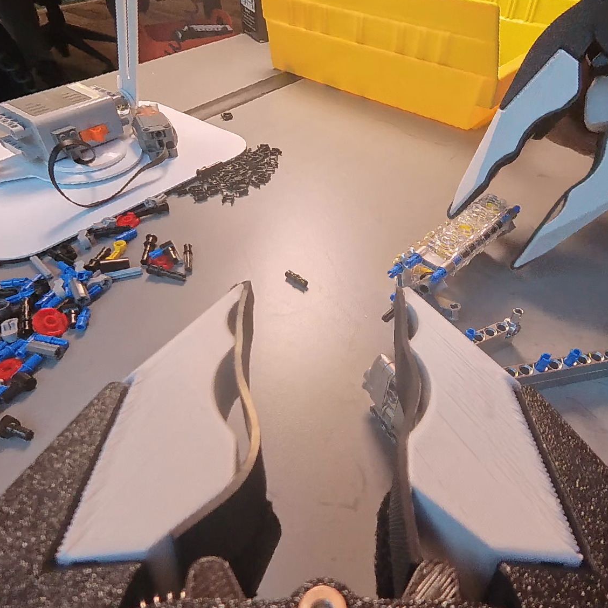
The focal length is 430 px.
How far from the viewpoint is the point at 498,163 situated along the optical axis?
260 mm

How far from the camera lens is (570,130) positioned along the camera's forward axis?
10.87 inches

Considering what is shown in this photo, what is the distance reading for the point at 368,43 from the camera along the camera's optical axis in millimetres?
448

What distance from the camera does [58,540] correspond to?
6.3cm

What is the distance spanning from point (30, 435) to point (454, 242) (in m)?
0.229

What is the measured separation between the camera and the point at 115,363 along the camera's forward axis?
0.229 meters

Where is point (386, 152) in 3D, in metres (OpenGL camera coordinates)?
(0.077, 0.135, -0.402)

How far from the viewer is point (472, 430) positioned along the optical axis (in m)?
0.079

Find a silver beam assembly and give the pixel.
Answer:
[384,386]

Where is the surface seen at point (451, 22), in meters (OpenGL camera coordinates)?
(0.128, 0.235, -0.380)

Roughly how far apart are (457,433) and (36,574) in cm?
7.0

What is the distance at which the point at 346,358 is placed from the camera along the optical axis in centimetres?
23.0

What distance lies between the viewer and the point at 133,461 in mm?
76
